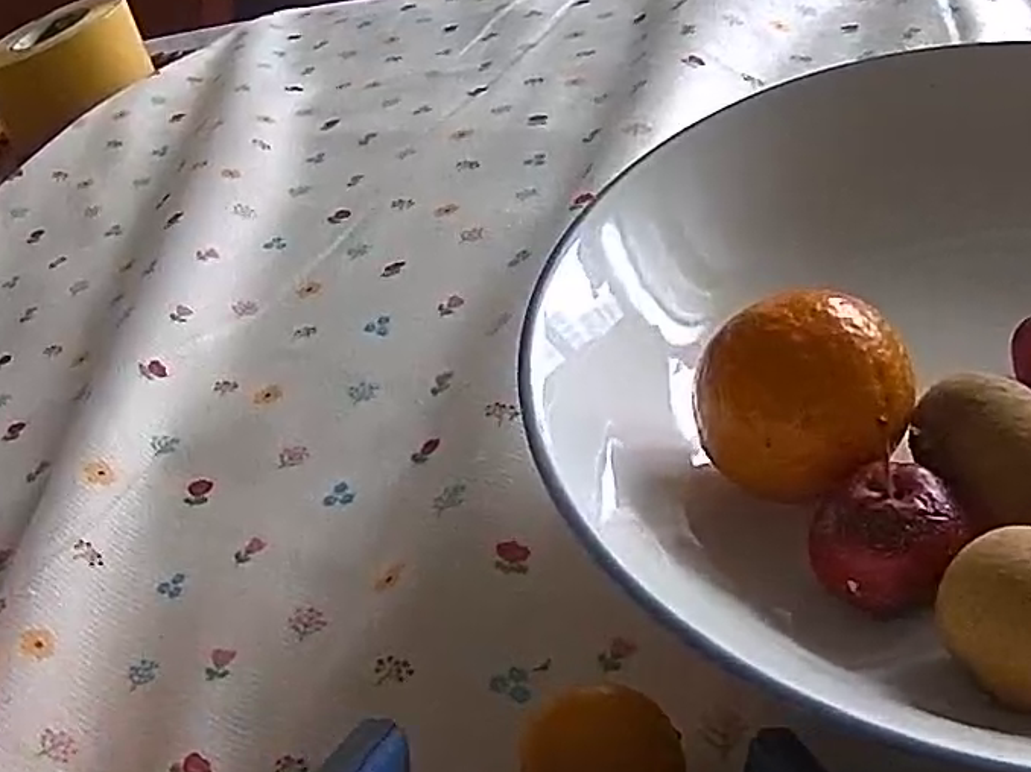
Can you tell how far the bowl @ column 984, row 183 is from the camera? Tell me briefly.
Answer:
Depth: 25.0 centimeters.
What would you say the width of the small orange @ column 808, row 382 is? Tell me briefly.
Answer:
Maybe 3.8 centimeters.
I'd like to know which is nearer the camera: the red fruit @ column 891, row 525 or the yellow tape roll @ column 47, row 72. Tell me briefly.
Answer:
That's the red fruit.
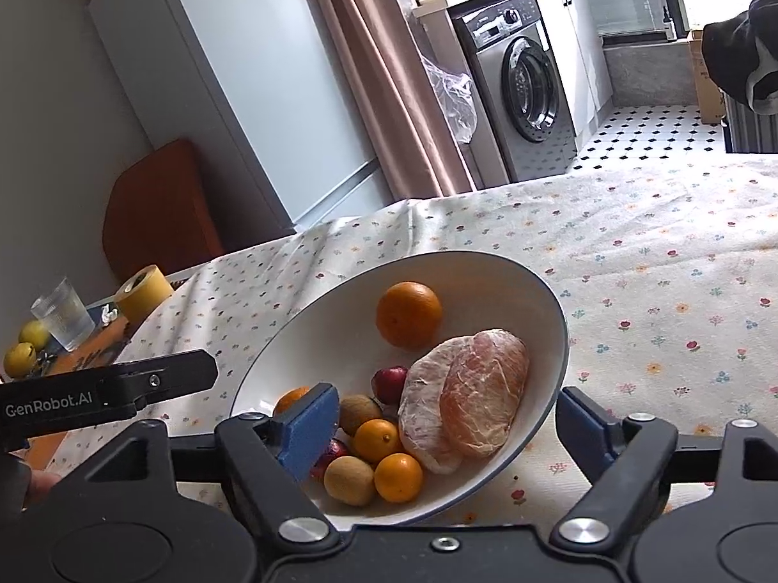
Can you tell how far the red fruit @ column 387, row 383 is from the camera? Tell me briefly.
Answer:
Depth: 26.4 centimeters.
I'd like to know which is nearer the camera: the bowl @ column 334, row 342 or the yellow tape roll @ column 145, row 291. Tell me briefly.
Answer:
That's the bowl.
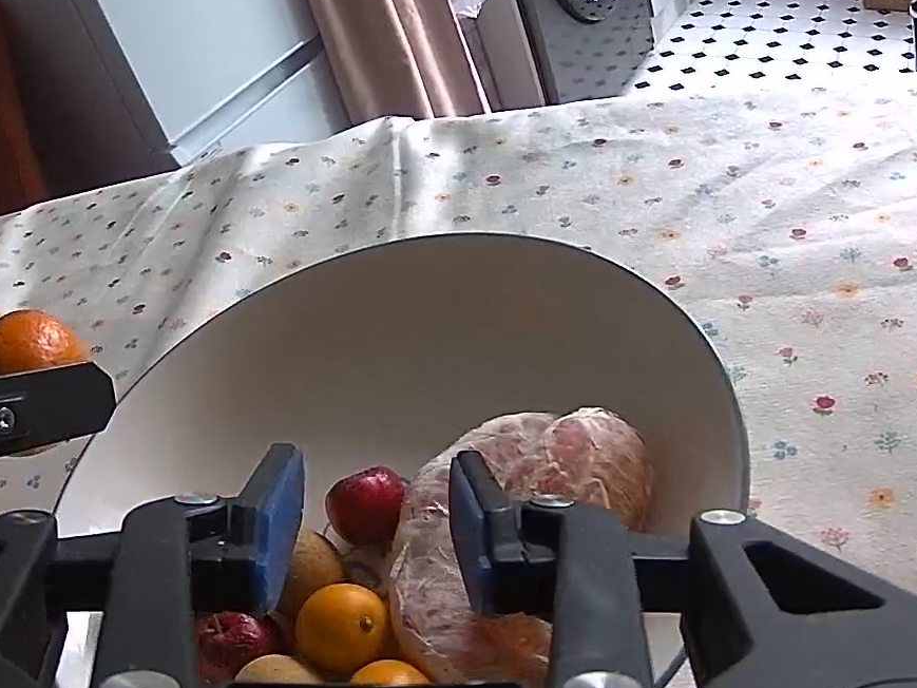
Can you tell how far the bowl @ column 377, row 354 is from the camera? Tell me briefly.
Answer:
Depth: 27.8 centimeters.
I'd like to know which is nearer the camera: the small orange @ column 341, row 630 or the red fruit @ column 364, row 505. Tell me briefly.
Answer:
That's the small orange.
